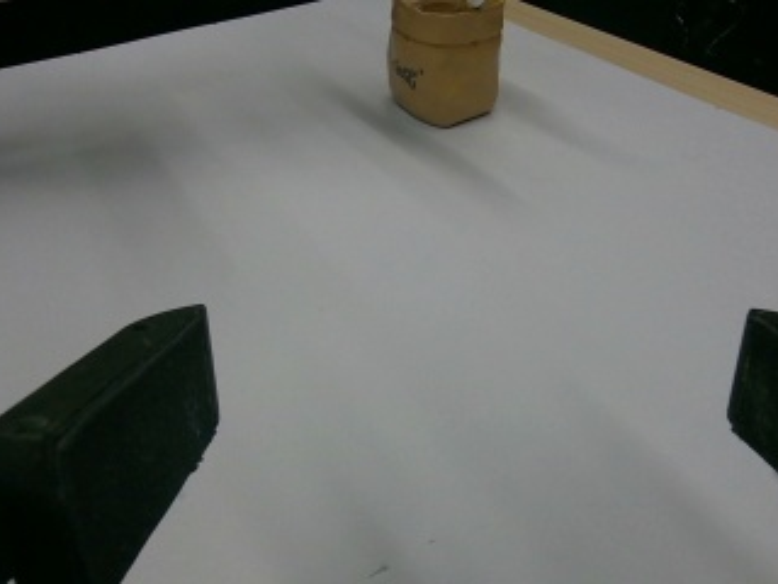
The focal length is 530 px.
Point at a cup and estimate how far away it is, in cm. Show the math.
Position in the image: (446, 59)
Edge pixels: (387, 64), (499, 64)
Span in the image = 499 - 387 = 112 px
Real span ≈ 7.6 cm
Distance = focal length * real span / span in the image = 530 * 7.6 / 112 = 36.0 cm
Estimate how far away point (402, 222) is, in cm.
29.7
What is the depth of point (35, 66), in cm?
46.8
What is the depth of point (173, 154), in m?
0.355
